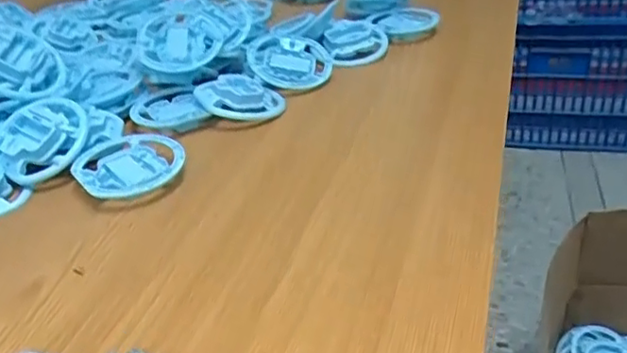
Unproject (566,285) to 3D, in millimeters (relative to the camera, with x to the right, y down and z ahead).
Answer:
(466, 201, 1149)

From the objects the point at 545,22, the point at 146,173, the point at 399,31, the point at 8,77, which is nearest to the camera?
the point at 146,173

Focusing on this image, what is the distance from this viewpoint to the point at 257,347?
40.9cm

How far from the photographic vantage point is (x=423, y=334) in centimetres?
40.8

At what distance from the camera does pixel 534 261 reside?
155.3 centimetres

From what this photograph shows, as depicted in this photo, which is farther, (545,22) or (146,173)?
(545,22)

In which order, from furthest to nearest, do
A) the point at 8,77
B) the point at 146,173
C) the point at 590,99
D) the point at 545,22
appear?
the point at 590,99
the point at 545,22
the point at 8,77
the point at 146,173

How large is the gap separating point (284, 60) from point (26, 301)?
43.4cm

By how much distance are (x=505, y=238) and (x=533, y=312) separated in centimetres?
24.7

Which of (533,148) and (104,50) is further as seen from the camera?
(533,148)

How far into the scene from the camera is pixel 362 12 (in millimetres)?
900

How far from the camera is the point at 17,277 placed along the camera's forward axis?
19.54 inches

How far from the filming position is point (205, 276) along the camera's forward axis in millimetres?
484

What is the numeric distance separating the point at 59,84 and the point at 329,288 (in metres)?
0.451

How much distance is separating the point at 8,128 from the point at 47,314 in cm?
25.8

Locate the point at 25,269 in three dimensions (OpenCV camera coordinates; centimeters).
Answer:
(-23.4, 7.5, 50.5)

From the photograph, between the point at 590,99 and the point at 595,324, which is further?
the point at 590,99

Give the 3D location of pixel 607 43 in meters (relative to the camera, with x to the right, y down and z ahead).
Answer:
(0.728, -0.329, 1.541)

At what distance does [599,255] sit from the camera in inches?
43.71

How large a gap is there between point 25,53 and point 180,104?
6.92 inches

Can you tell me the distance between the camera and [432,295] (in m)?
0.444

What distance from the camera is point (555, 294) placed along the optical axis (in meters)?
1.163

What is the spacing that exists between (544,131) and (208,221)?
1.477 meters
